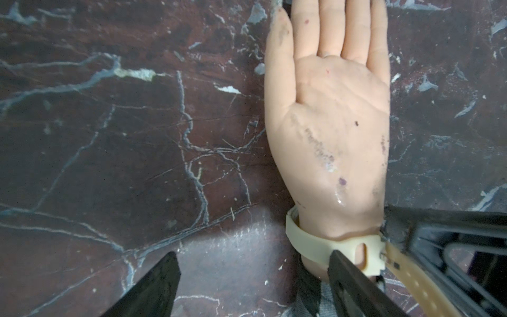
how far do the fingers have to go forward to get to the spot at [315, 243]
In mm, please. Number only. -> 8
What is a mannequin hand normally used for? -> displaying accessories
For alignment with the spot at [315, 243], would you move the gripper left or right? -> right
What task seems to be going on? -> A gripper seems to be putting a pale strap on a fake hand's wrist or taking it off.
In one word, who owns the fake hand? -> Unknown
